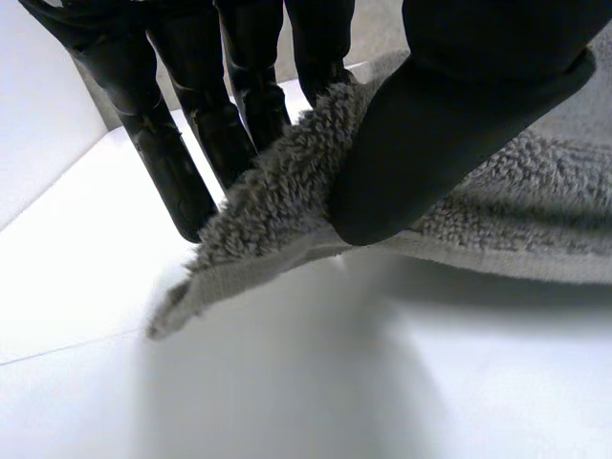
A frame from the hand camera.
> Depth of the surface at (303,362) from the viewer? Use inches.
6.9 in
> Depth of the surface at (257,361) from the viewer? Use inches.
7.1 in
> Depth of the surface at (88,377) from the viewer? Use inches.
7.2 in
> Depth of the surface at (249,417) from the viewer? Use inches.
6.2 in
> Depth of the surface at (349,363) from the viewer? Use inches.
6.8 in
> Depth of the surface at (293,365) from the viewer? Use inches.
6.9 in
